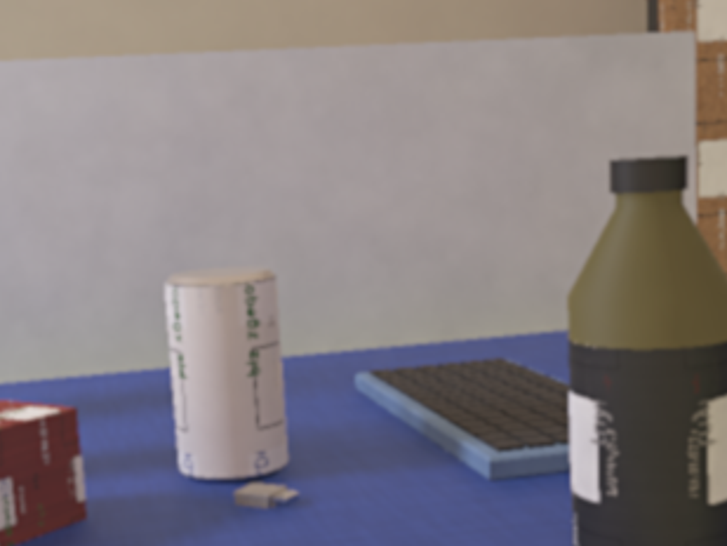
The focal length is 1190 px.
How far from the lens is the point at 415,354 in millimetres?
1120

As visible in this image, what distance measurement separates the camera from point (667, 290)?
45.7 cm

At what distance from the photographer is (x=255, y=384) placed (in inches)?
26.97

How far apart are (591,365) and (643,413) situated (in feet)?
0.089

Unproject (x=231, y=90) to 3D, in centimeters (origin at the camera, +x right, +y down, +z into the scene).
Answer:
(-13.3, -18.3, 121.3)

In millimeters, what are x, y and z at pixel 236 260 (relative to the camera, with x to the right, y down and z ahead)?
(-131, -13, 1227)

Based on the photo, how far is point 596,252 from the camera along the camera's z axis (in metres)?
0.481

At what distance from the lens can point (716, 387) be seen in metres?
0.464

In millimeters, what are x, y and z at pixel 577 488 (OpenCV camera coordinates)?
(88, 88, 488)

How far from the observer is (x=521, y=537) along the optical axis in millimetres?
567

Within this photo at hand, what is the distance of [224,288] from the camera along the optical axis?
674 mm

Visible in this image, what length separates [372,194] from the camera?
4.132ft

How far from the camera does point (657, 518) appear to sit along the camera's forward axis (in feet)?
1.520
